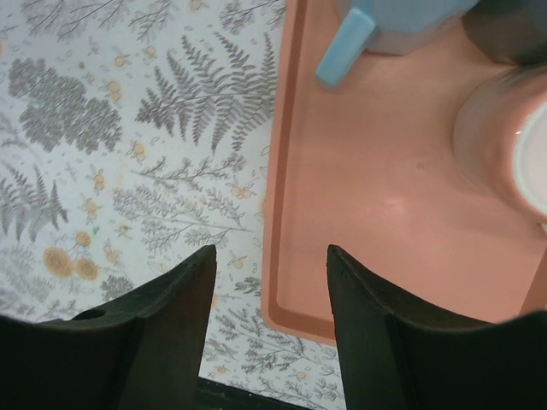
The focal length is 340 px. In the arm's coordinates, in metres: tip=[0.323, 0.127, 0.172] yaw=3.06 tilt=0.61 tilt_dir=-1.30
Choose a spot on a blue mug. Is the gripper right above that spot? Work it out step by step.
Blue mug: pixel (402, 26)
Where the gripper would land: (313, 181)
Offset right in the picture ≈ 0.050 m
Offset up in the picture ≈ 0.098 m
Picture right, in the arm's axes = (cos(yaw), sin(yaw)) = (cos(3.06), sin(3.06)) = (-0.997, 0.082)
Picture up, in the arm's axes = (-sin(yaw), cos(yaw)) = (-0.082, -0.997)
Move = offset right * picture right + offset up * picture up = 0.050 * (-0.997, 0.082) + 0.098 * (-0.082, -0.997) = (-0.058, -0.094) m
Goal = tip + move = (0.323, 0.127) + (-0.058, -0.094) = (0.265, 0.033) m
Distance to move = sqrt((-0.058)^2 + (-0.094)^2) = 0.110 m
Lined up (within 0.02 m)? 0.110 >= 0.02, so no
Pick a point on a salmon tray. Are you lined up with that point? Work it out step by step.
Salmon tray: pixel (385, 214)
Where the gripper would land: (313, 181)
Offset right in the picture ≈ 0.059 m
Offset up in the picture ≈ -0.025 m
Picture right, in the arm's axes = (cos(yaw), sin(yaw)) = (cos(3.06), sin(3.06)) = (-0.997, 0.082)
Picture up, in the arm's axes = (-sin(yaw), cos(yaw)) = (-0.082, -0.997)
Move = offset right * picture right + offset up * picture up = 0.059 * (-0.997, 0.082) + (-0.025) * (-0.082, -0.997) = (-0.057, 0.030) m
Goal = tip + move = (0.323, 0.127) + (-0.057, 0.030) = (0.266, 0.157) m
Distance to move = sqrt((-0.057)^2 + 0.030^2) = 0.064 m
Lined up (within 0.02 m)? 0.064 >= 0.02, so no
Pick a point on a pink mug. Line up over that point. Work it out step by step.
Pink mug: pixel (500, 141)
Where the gripper would land: (313, 181)
Offset right in the picture ≈ 0.104 m
Offset up in the picture ≈ 0.046 m
Picture right, in the arm's axes = (cos(yaw), sin(yaw)) = (cos(3.06), sin(3.06)) = (-0.997, 0.082)
Picture up, in the arm's axes = (-sin(yaw), cos(yaw)) = (-0.082, -0.997)
Move = offset right * picture right + offset up * picture up = 0.104 * (-0.997, 0.082) + 0.046 * (-0.082, -0.997) = (-0.107, -0.037) m
Goal = tip + move = (0.323, 0.127) + (-0.107, -0.037) = (0.216, 0.090) m
Distance to move = sqrt((-0.107)^2 + (-0.037)^2) = 0.113 m
Lined up to begin with (within 0.02 m)? 0.113 >= 0.02, so no
